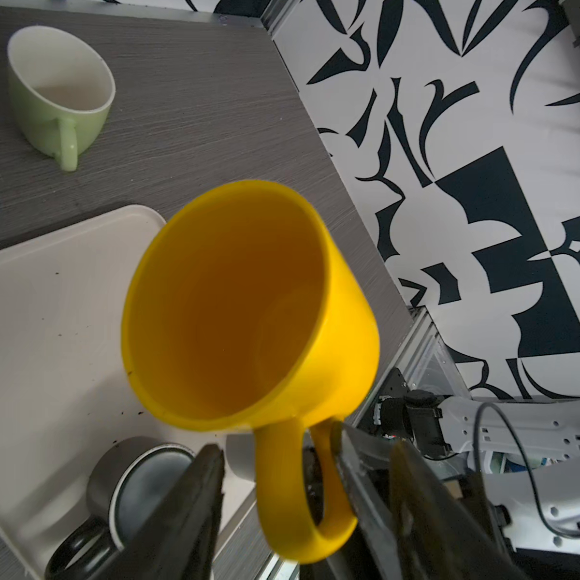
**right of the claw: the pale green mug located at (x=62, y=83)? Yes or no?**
No

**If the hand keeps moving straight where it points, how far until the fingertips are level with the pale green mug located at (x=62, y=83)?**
33.1 centimeters

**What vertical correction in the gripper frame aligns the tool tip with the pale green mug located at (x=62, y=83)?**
Up by 10.5 centimeters

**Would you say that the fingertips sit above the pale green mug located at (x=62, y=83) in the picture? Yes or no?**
No

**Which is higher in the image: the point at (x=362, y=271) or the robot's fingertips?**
The point at (x=362, y=271)

